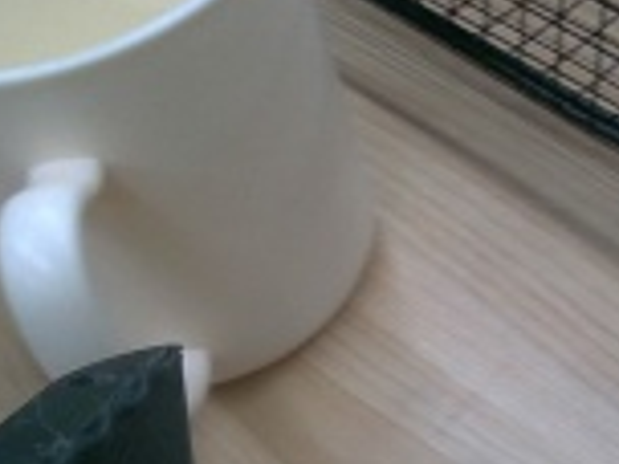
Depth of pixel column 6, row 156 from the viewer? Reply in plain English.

That's 15.1 centimeters.

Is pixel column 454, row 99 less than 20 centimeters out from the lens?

No.

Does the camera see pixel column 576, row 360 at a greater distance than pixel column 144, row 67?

Yes.

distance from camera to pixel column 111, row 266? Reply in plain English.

It's roughly 16.5 centimeters from the lens.

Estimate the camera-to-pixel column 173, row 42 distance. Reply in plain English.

Its depth is about 14.3 centimeters.

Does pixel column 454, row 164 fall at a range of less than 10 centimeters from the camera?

No.

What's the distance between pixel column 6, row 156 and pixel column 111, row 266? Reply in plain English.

I'd say 2.6 centimeters.

